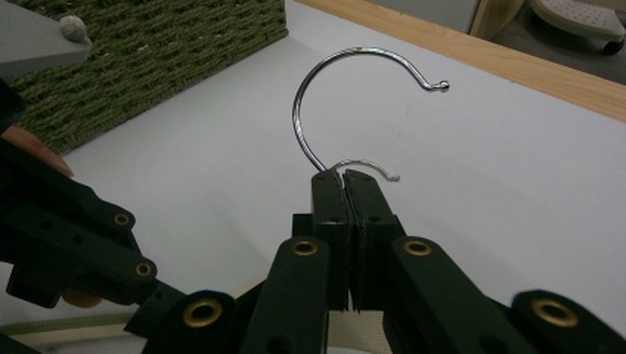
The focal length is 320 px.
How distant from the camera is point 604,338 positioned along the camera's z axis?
0.163ft

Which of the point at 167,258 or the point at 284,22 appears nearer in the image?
the point at 167,258

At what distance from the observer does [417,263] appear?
0.066 meters

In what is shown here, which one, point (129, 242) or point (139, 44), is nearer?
point (129, 242)

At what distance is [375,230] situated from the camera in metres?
0.078

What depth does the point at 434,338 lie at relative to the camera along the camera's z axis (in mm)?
52

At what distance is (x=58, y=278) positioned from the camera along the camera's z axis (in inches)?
4.65

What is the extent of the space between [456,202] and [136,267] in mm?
185

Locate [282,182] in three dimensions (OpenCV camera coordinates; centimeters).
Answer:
(-2.1, 0.4, 22.5)

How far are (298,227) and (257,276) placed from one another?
0.343 ft

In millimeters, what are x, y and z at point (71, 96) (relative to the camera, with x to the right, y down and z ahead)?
(-174, -58, 230)

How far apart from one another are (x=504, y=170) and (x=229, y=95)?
23.0cm

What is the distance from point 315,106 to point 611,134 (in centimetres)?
22.8

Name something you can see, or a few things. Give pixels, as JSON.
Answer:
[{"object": "smaller wire hook", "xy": [358, 162]}]

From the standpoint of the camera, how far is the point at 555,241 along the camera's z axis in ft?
0.616

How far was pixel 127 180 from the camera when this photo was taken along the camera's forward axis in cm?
23.1

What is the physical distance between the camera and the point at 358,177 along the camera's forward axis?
10.7cm

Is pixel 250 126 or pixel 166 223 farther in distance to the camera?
pixel 250 126
